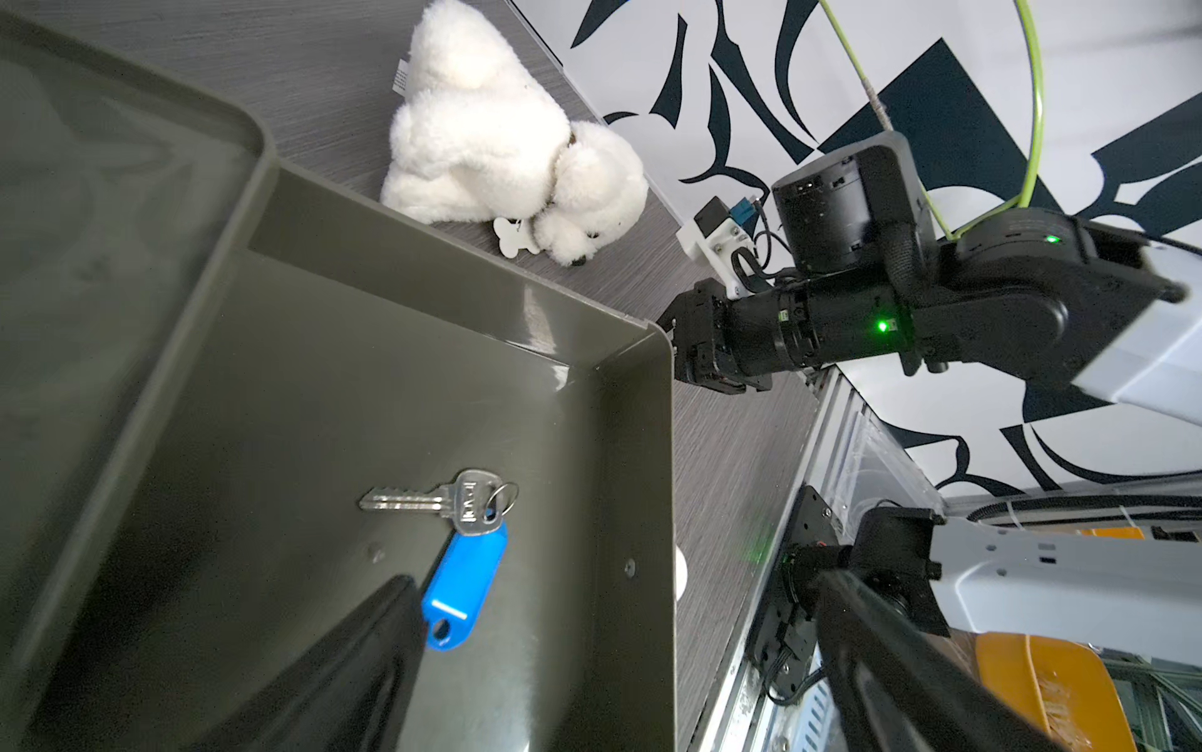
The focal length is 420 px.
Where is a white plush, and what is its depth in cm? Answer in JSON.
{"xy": [490, 152], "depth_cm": 32.0}
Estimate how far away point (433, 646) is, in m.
0.15
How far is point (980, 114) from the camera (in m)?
0.41
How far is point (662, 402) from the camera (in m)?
0.20
